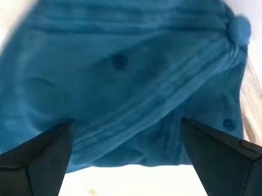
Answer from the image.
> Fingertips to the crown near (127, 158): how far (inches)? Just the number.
1.3
